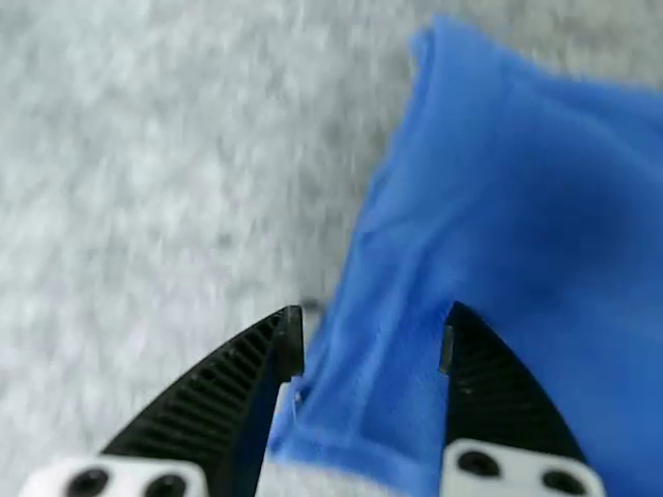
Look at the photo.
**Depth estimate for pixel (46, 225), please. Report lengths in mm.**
Somewhere near 119 mm.

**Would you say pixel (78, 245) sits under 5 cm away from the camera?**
nope

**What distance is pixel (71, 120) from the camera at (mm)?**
Estimated at 109 mm.

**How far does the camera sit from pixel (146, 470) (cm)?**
Roughly 7 cm.

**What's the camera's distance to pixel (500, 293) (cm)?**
Close to 12 cm.

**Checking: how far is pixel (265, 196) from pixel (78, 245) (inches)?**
Just about 2 in.

